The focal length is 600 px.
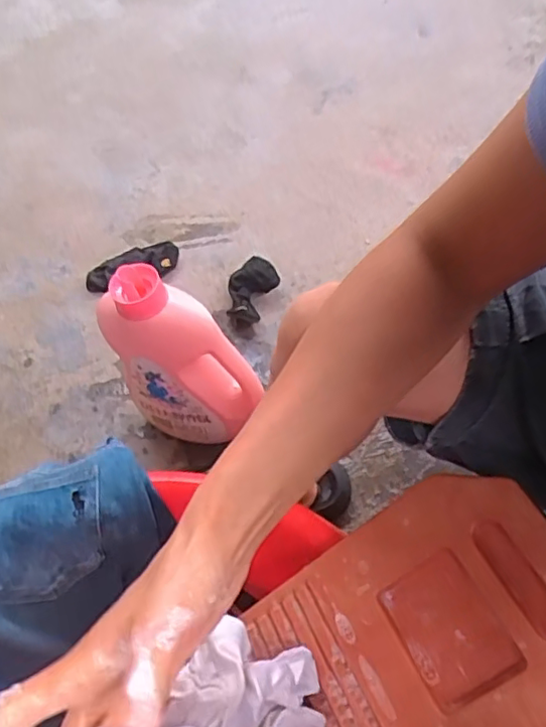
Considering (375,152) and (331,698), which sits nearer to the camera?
(331,698)

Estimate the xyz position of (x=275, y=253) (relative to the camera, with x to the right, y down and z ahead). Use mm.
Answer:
(4, -199, 1083)

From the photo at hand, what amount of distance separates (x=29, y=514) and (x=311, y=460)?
1.245 ft

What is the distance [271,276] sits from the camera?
980 millimetres

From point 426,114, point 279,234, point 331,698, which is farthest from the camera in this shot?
point 426,114

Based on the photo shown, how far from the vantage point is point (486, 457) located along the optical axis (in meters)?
0.492

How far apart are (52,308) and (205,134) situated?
0.496 meters

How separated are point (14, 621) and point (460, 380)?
50.5 centimetres

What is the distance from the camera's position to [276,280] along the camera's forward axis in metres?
0.987

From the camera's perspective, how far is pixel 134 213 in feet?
3.888

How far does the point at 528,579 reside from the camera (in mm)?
437

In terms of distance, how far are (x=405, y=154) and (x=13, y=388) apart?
33.56 inches

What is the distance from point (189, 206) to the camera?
1.183 meters

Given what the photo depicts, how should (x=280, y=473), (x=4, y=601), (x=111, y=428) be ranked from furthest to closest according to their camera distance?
(x=111, y=428) > (x=4, y=601) > (x=280, y=473)

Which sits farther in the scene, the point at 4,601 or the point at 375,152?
the point at 375,152

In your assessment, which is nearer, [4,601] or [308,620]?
[308,620]

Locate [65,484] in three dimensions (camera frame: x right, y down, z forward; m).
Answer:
(-0.207, 0.121, 0.595)

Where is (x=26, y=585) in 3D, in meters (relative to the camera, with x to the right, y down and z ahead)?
(-0.248, 0.224, 0.601)

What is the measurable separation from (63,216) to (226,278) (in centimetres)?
38.3

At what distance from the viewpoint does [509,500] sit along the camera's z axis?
453 millimetres

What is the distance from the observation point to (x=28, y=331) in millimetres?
1065

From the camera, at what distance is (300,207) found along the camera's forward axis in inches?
44.62

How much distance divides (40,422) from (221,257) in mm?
421
